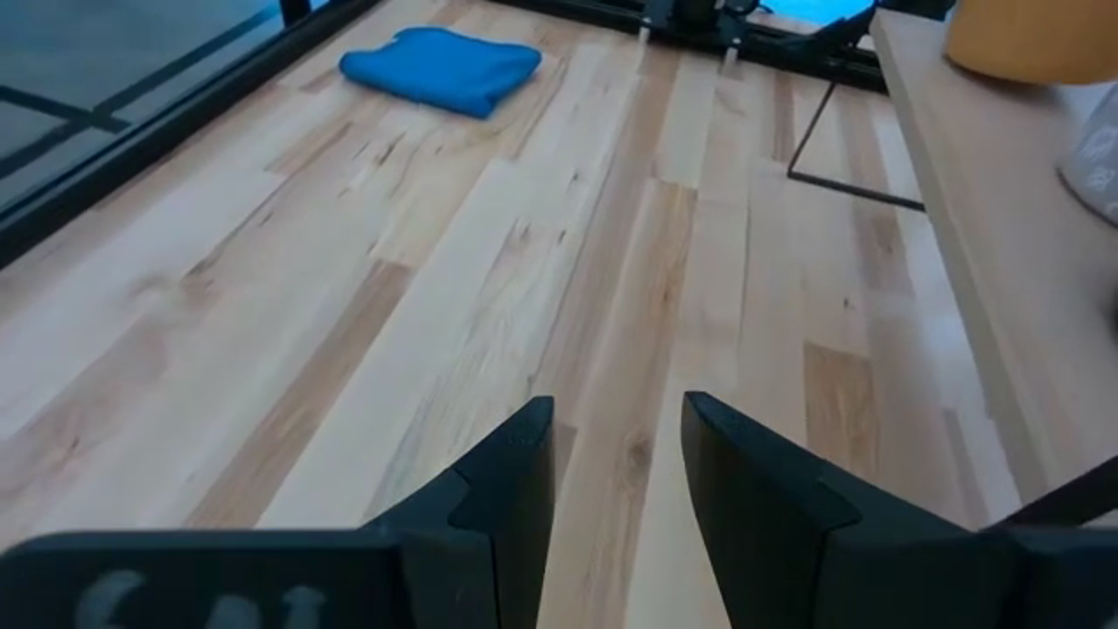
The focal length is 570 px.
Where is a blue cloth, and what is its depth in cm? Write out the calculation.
Pixel: (451, 70)
Edge pixels: (353, 51), (517, 85)
Apparent span = sqrt((517 - 353)^2 + (85 - 51)^2) = 167 px
Actual span: about 15.9 cm
Depth = focal length * actual span / apparent span = 570 * 15.9 / 167 = 54.3 cm
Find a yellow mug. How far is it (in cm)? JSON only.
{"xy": [1019, 41], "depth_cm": 31.8}
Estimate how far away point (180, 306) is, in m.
0.34
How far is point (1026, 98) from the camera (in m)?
0.34
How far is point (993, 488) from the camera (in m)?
0.33
